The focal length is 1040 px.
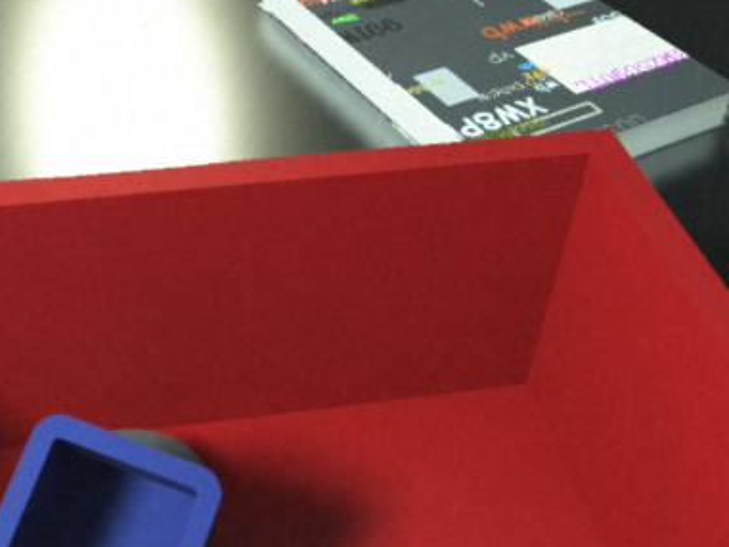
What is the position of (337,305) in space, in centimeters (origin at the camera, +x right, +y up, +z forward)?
(-1.0, -1.1, 37.6)

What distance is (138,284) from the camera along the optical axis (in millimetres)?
346

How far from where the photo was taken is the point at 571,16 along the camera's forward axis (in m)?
0.621

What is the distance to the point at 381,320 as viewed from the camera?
15.25 inches

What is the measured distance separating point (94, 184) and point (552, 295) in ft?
0.582

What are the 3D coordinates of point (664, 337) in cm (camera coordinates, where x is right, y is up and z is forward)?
(9.0, -1.9, 32.2)

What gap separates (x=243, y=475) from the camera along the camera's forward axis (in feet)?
1.272

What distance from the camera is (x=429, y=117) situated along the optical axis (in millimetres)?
540

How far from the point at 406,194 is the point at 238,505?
0.426ft

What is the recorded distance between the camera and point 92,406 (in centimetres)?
38.2

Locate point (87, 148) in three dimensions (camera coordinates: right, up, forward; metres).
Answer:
(-0.145, 0.066, 0.533)

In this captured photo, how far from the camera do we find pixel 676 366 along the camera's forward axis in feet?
1.041

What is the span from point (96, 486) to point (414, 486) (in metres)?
0.124

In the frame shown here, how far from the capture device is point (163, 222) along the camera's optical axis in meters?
0.331

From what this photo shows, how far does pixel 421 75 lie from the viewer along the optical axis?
0.561m
